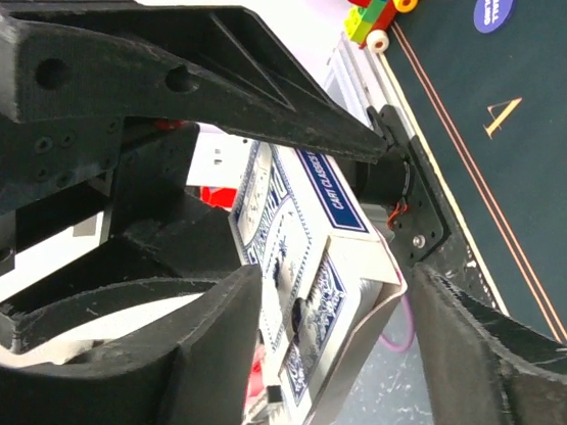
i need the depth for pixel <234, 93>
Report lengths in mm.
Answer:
Looks like 137 millimetres.
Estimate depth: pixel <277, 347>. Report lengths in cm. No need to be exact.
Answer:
The camera is 15 centimetres from pixel <277, 347>.
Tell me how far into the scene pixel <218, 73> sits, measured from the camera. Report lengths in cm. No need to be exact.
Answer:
It's 16 centimetres away.
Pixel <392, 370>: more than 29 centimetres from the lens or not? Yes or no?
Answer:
Yes
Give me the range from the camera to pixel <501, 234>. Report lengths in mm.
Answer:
Pixel <501, 234> sits about 370 millimetres away.
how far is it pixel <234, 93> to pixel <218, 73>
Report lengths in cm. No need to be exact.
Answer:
Around 3 centimetres, point to point.
